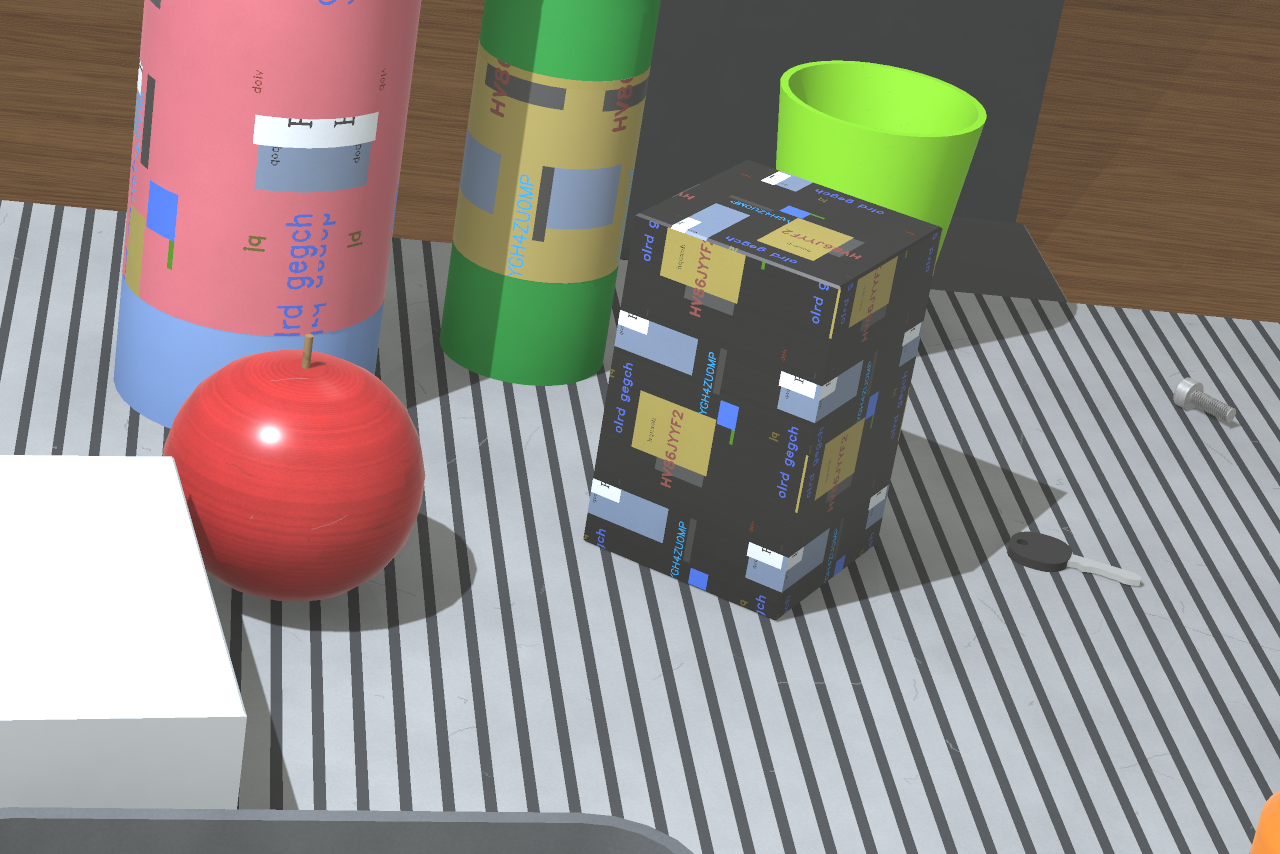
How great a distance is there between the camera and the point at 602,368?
1092 mm

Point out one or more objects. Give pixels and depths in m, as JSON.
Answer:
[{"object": "bolt", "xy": [1195, 397], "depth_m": 1.132}]

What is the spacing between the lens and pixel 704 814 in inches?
32.98

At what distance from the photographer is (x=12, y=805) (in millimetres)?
742

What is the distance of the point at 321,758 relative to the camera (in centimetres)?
83.4

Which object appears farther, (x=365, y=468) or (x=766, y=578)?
(x=766, y=578)

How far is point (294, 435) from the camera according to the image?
2.848 ft

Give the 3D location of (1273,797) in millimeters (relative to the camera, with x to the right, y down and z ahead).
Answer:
(152, 89, 726)

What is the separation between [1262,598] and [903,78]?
10.09 inches

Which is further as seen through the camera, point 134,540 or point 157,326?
point 157,326

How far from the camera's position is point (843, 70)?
44.89 inches

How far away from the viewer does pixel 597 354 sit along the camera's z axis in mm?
1083

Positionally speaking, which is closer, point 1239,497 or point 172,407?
point 172,407

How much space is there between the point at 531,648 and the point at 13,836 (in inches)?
9.12

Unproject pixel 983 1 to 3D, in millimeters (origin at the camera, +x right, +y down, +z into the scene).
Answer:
(355, -440, 3126)

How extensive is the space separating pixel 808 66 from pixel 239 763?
0.464 metres

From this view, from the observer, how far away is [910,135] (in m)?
1.078

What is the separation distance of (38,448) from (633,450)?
0.193 meters
